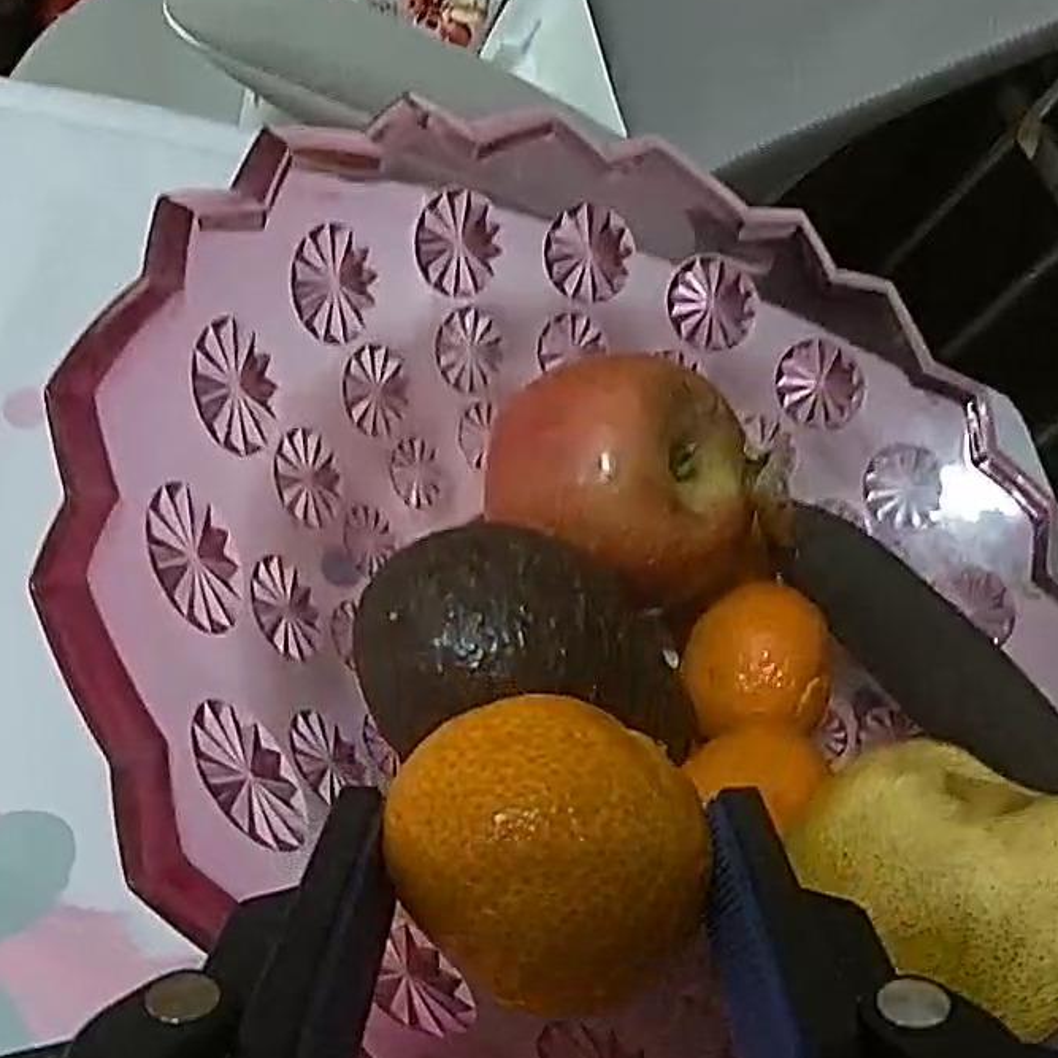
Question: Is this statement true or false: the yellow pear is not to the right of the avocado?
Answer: False.

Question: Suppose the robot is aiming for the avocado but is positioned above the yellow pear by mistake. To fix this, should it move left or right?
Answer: Left.

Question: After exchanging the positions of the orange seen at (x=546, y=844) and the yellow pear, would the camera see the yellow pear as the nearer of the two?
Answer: Yes.

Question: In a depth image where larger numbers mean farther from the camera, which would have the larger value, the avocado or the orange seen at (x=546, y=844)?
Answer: The avocado.

